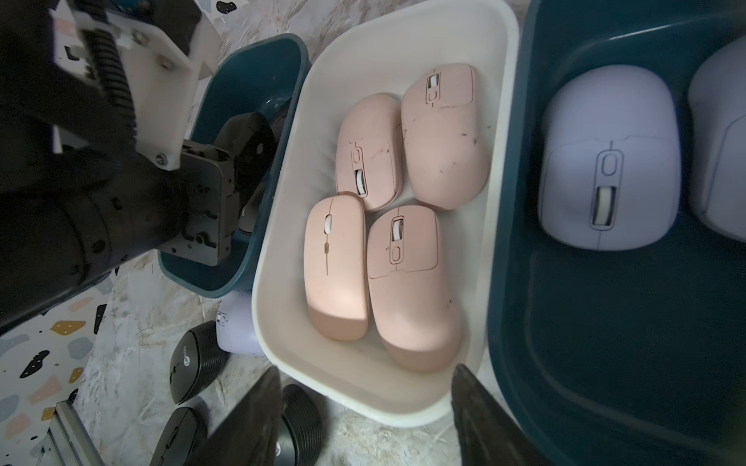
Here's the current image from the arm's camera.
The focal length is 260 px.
The gripper is lined up with the white bin at <377, 59> once it moves 0.6 cm right and 11.1 cm up.
The hand-frame displacement from the fingertips to the black mouse at <185, 431> is 19.0 cm left, 20.6 cm down and 9.2 cm forward.
With respect to the gripper tips, the lateral displacement of the dark teal plastic bin at <617, 332> is 13.6 cm right.
